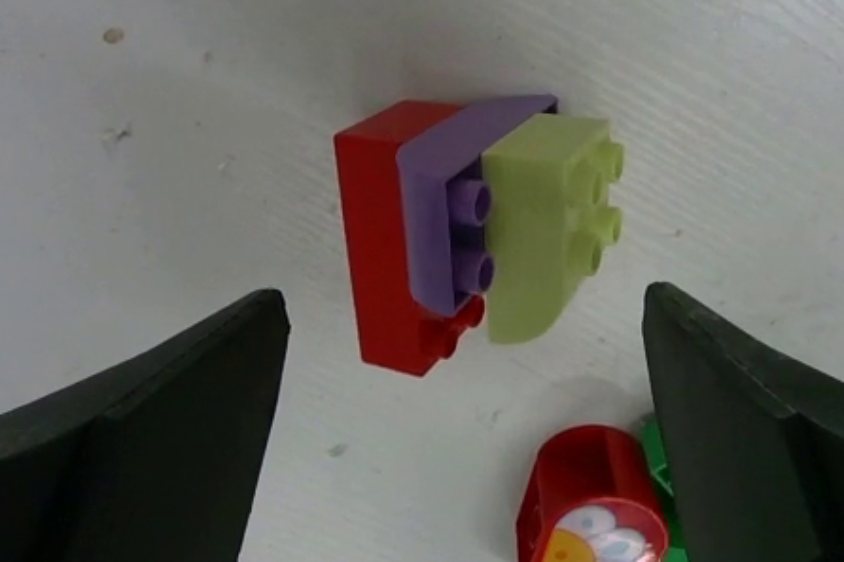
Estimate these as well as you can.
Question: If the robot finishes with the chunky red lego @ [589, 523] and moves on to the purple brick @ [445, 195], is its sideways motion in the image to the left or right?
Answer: left

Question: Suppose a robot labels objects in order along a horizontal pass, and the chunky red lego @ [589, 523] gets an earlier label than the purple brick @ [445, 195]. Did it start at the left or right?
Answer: right

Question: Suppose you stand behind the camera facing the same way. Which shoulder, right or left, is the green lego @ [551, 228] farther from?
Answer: left

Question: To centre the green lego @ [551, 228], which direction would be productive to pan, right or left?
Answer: right

